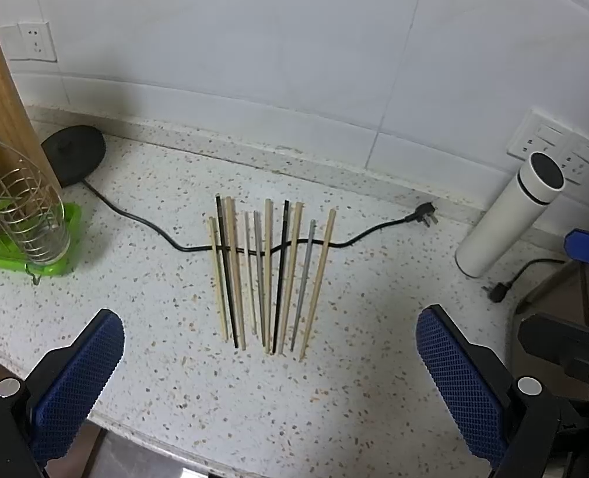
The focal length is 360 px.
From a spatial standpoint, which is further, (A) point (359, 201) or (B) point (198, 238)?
(A) point (359, 201)

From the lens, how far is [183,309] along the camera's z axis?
1.508 feet

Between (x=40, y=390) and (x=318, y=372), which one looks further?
(x=318, y=372)

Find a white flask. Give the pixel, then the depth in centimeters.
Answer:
[509, 217], 42.6 centimeters

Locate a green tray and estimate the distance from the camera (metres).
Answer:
(4,260), 0.408 metres

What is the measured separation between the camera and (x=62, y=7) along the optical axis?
406 mm

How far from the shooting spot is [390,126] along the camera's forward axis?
498 millimetres

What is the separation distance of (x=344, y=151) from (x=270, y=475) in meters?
0.475

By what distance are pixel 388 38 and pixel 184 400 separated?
0.511m

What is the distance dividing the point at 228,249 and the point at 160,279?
0.107 m

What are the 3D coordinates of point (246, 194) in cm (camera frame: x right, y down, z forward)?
(-7.7, -7.1, 57.8)

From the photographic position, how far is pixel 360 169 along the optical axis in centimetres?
57.3

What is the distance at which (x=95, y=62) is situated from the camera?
1.633 feet

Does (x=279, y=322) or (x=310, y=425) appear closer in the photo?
(x=310, y=425)

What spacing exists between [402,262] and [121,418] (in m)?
0.454

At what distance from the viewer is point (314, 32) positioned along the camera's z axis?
40.2 cm

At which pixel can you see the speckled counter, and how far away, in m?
[156, 305], 0.458 m

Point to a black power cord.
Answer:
[354,242]

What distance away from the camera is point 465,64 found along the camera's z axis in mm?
382

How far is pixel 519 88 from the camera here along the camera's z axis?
380 mm

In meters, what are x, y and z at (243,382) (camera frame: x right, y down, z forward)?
(-0.061, 0.178, 0.419)
